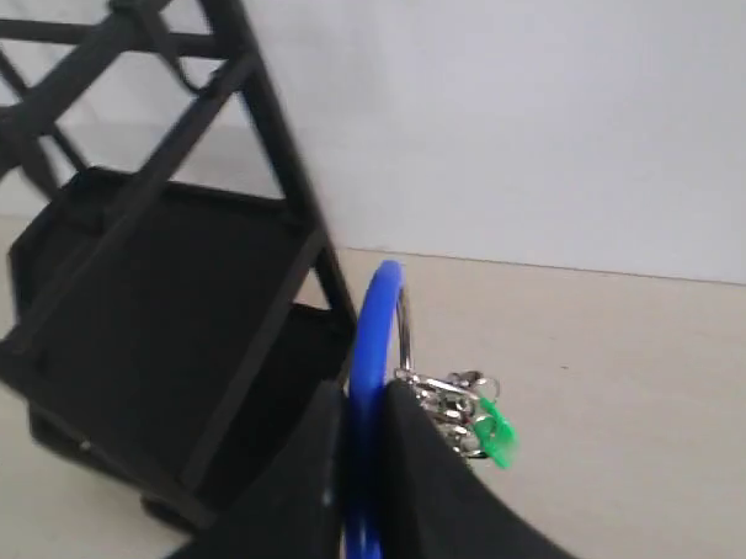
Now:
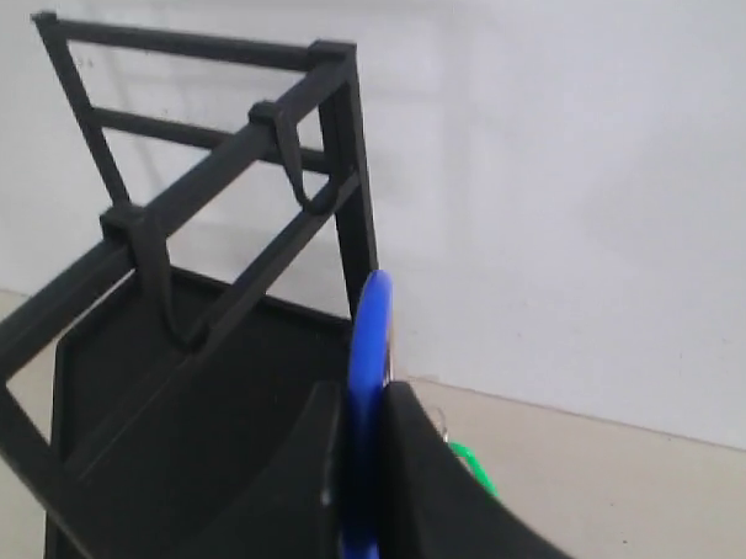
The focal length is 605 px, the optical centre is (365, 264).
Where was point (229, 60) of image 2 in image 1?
out of view
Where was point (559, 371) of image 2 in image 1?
[493, 226]
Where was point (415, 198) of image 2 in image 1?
[330, 74]
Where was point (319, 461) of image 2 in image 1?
on the gripper
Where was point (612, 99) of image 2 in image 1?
out of view
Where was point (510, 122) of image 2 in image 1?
out of view
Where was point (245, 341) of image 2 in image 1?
[184, 236]
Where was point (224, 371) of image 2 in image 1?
[167, 265]
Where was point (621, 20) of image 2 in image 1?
out of view
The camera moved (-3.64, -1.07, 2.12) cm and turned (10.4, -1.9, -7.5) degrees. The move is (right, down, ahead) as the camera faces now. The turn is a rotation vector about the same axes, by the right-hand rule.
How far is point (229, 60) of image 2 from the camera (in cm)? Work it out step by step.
In image 1: out of view, so can't triangulate
Depth ~ 32.9 cm
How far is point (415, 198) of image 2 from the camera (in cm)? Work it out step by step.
In image 1: (330, 74)
Lens distortion: small
Corrected for the turn = (330, 74) rotated by (-10.4, 1.9, 7.5) degrees = (368, 188)
Parallax in x = 368 - 415 = -47 px
Pixels from centre = 368 - 365 = 3 px
Depth = (focal length * move right - pixels from centre * move ahead) / parallax = (605 * (-3.64) - 3 * 2.12) / (-47) = (-2202.2 - 6.36) / (-47) = -2208.56 / (-47) = 47.0 cm
